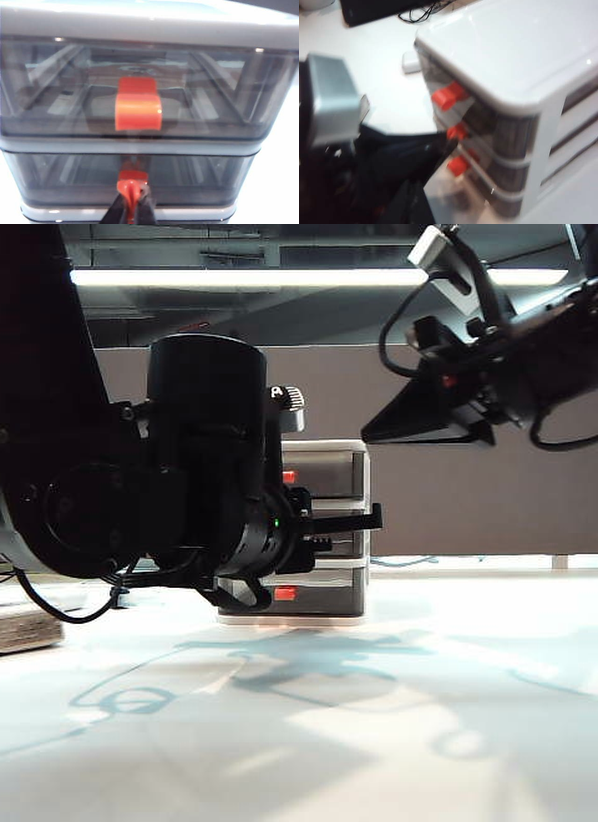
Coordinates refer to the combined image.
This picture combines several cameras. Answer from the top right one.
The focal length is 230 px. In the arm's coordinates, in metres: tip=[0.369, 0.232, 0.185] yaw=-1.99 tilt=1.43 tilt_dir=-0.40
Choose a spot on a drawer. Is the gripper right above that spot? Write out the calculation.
Drawer: pixel (515, 53)
Where the gripper would land: (415, 196)
Error right in the picture ≈ 0.062 m
Error up in the picture ≈ 0.097 m
Picture right, in the arm's axes = (cos(yaw), sin(yaw)) = (cos(-1.99), sin(-1.99)) = (-0.407, -0.913)
Picture up, in the arm's axes = (-sin(yaw), cos(yaw)) = (0.913, -0.407)
Move = error right × picture right + error up × picture up = 0.062 × (-0.407, -0.913) + 0.097 × (0.913, -0.407) = (0.063, -0.096) m
Target = tip + move = (0.369, 0.232) + (0.063, -0.096) = (0.432, 0.136) m
Distance to move = √(0.063² + (-0.096)²) = 0.115 m
Lined up (within 0.02 m)? 0.115 ≥ 0.02, so no
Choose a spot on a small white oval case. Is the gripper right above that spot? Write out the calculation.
Small white oval case: pixel (411, 61)
Where the gripper would land: (415, 196)
Error right in the picture ≈ -0.058 m
Error up in the picture ≈ 0.326 m
Picture right, in the arm's axes = (cos(yaw), sin(yaw)) = (cos(-1.99), sin(-1.99)) = (-0.407, -0.913)
Picture up, in the arm's axes = (-sin(yaw), cos(yaw)) = (0.913, -0.407)
Move = error right × picture right + error up × picture up = -0.058 × (-0.407, -0.913) + 0.326 × (0.913, -0.407) = (0.321, -0.080) m
Target = tip + move = (0.369, 0.232) + (0.321, -0.080) = (0.690, 0.152) m
Distance to move = √(0.321² + (-0.080)²) = 0.331 m
Lined up (within 0.02 m)? 0.331 ≥ 0.02, so no
